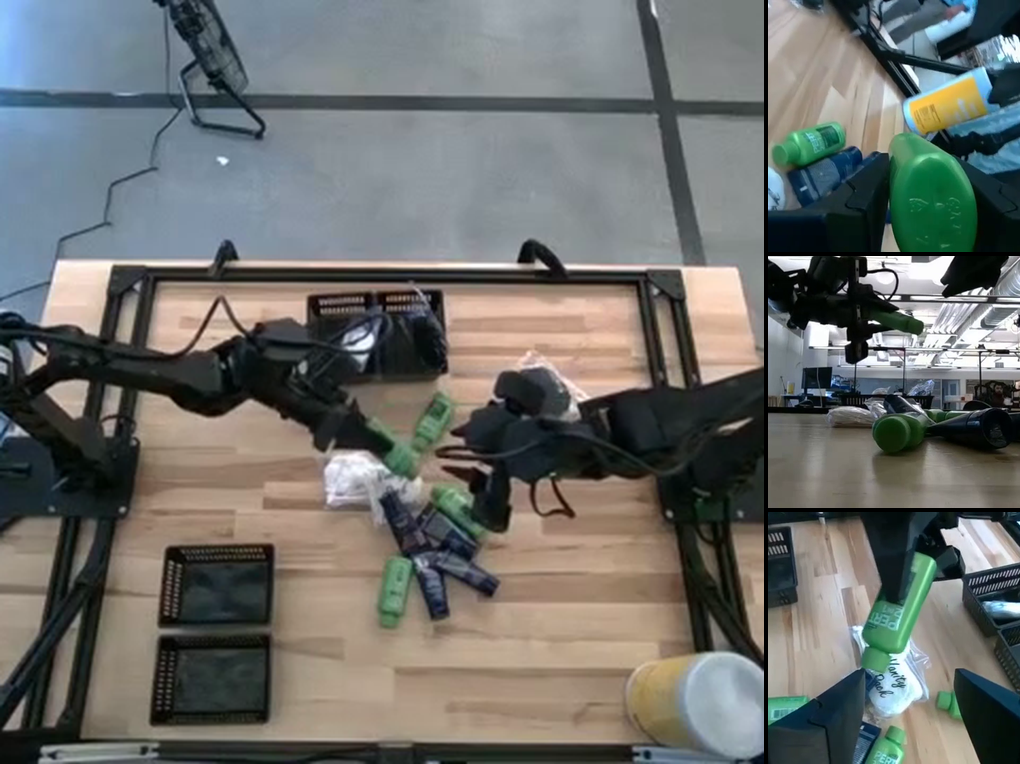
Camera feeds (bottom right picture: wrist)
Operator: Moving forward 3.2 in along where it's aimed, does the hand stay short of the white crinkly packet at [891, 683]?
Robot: Yes.
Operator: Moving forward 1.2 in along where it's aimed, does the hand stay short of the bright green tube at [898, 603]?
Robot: Yes.
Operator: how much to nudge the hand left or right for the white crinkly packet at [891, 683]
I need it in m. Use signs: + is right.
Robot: -0.012
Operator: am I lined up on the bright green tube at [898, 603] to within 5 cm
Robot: Yes.
